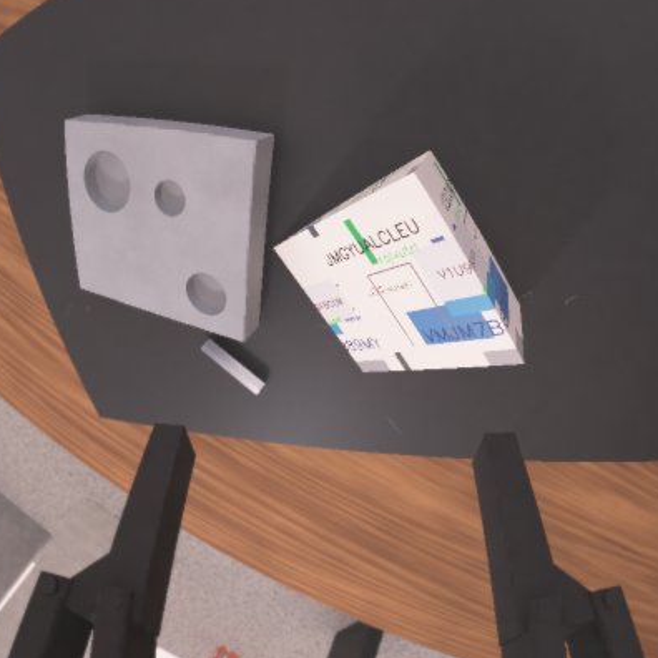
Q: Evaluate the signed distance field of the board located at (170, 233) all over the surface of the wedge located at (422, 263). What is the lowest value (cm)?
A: 0.4 centimeters
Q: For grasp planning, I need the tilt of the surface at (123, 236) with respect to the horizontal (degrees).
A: 0 degrees
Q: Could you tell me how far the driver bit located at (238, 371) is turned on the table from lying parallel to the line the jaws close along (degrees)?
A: 36 degrees
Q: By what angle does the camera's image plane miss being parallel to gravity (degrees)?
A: 54 degrees
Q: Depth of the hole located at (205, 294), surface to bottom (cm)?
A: 0.6 centimeters
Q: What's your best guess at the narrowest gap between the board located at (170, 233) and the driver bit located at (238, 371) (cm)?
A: 1.3 centimeters
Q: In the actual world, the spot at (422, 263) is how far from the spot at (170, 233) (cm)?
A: 10.3 centimeters
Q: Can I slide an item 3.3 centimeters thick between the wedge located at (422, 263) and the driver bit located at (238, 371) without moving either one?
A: Yes
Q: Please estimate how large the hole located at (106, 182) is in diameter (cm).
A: 2.8 centimeters
